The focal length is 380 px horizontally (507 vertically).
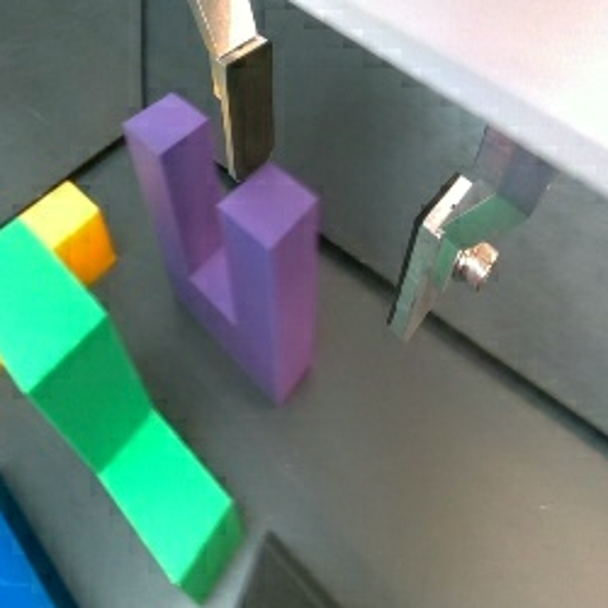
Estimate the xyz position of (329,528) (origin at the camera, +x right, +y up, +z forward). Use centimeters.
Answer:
(1.3, -8.6, 19.4)

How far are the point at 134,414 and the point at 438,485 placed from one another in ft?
0.515

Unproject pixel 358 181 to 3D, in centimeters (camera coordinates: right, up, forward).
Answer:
(3.8, 6.5, 26.8)

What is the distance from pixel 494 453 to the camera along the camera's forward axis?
0.706 ft

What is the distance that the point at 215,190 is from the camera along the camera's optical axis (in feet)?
0.696

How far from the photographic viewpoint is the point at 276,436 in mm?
217

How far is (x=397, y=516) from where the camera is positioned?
19.8cm

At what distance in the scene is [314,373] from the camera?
9.32 inches

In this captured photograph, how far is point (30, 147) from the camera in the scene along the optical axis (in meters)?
0.295

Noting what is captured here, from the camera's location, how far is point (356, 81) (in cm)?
26.6

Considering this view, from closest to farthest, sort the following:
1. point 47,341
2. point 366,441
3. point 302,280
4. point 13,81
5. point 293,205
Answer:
1. point 47,341
2. point 293,205
3. point 302,280
4. point 366,441
5. point 13,81

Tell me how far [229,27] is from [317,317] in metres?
0.146

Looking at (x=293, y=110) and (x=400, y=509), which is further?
(x=293, y=110)

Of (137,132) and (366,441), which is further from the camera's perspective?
(366,441)

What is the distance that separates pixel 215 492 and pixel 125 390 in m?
0.049

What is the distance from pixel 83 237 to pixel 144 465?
5.63 inches

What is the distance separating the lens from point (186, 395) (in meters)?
0.228

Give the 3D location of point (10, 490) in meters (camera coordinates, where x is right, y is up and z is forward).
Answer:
(-0.157, -0.075, 0.199)

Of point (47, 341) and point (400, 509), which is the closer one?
point (47, 341)

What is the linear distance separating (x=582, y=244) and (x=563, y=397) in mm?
66

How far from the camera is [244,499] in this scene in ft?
0.656

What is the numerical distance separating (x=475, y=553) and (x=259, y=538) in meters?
0.109

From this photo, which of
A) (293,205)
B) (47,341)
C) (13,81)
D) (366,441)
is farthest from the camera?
(13,81)
